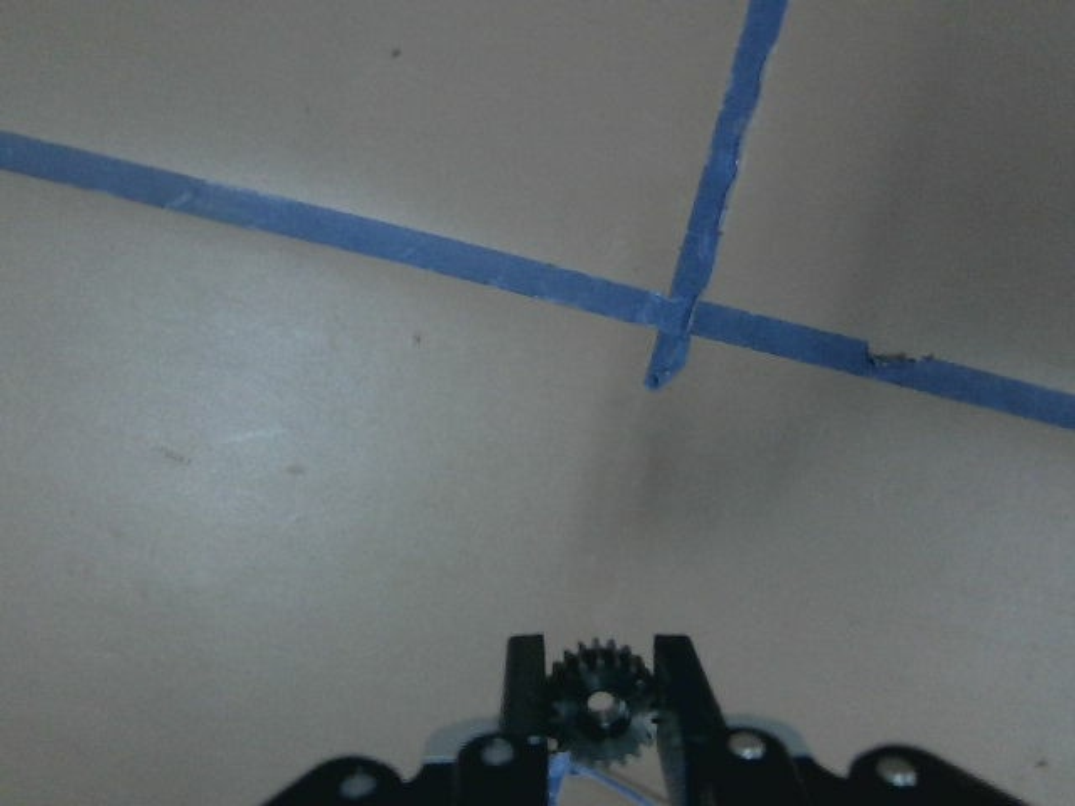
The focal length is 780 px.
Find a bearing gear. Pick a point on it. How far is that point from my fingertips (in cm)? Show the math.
Where the fingertips would meet: at (598, 684), depth: about 16.0 cm
Bearing gear: at (602, 684), depth: about 13.7 cm
Forward = object depth - fingertip depth = 13.7 - 16.0 = -2.3 cm
Right of the fingertips: about -0.1 cm
Down from the fingertips: about -0.8 cm
Total distance = sqrt(forward^2 + right^2 + down^2) = sqrt((-2.3)^2 + (-0.1)^2 + (-0.8)^2) = 2.4 cm
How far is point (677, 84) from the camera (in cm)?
21.1
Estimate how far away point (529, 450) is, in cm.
22.7
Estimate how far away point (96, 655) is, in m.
0.234
